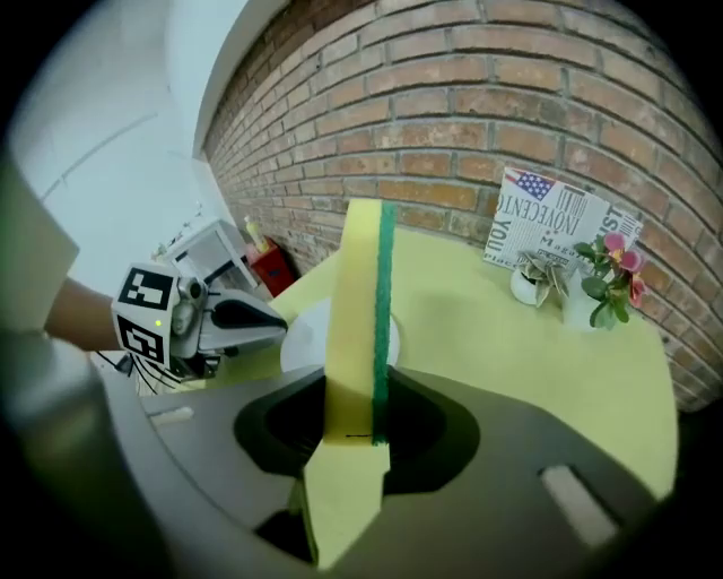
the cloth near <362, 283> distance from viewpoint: 0.10 meters
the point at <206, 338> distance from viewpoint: 0.14 meters
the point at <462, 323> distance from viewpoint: 0.21 meters
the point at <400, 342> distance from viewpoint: 0.21 meters
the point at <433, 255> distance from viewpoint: 0.33 meters
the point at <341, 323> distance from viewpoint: 0.09 meters
